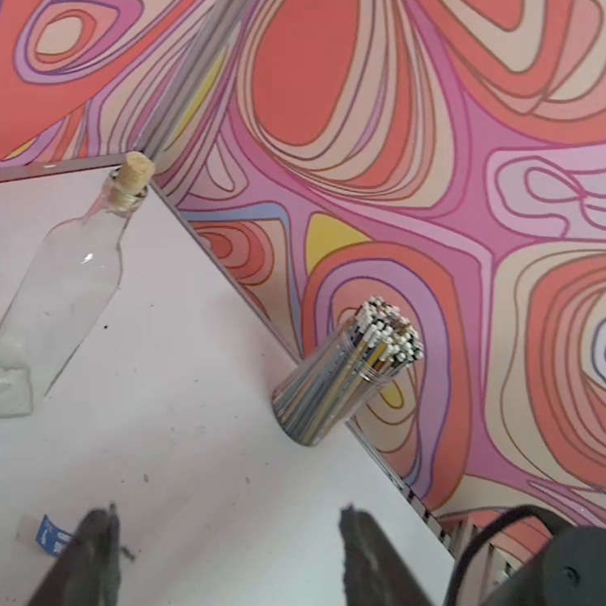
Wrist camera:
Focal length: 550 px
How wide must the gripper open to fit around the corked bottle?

66 mm

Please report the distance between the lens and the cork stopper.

370 mm

